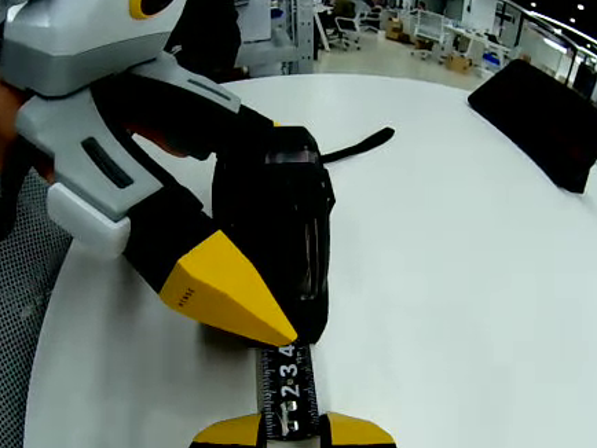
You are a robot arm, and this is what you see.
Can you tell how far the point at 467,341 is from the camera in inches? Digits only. 5.3
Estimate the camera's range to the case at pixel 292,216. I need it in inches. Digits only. 4.1
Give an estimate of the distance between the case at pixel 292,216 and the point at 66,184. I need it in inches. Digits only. 3.1
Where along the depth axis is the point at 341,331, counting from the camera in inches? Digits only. 5.7
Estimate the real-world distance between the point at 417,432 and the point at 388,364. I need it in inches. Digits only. 1.5
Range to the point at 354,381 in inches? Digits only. 5.0
